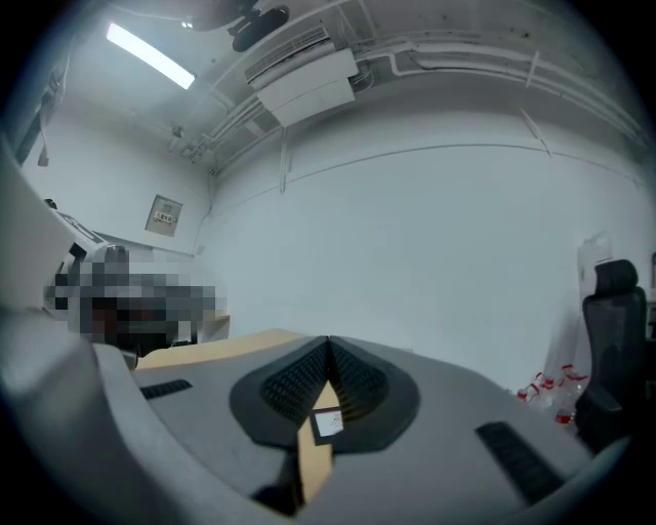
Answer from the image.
How far off is the spot at x=262, y=130 from whoever took this picture? From where the picture was taken, the spot at x=262, y=130 is about 1.53 m away.
is the spot at x=289, y=167 further away than 0.62 m from cam yes
Is the spot at x=258, y=314 more than 2 m from where the picture was taken? no
